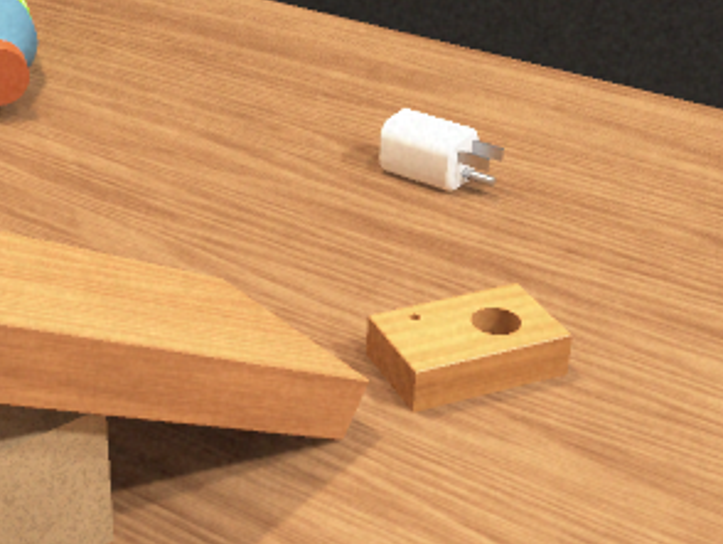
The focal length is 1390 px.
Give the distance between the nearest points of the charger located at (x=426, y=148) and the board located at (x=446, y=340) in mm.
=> 95 millimetres
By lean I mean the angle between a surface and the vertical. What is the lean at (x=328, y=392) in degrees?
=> 0°
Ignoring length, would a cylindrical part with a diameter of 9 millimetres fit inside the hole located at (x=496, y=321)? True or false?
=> True
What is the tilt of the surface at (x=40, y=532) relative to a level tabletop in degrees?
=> 90°
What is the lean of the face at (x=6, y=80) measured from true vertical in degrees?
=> 0°
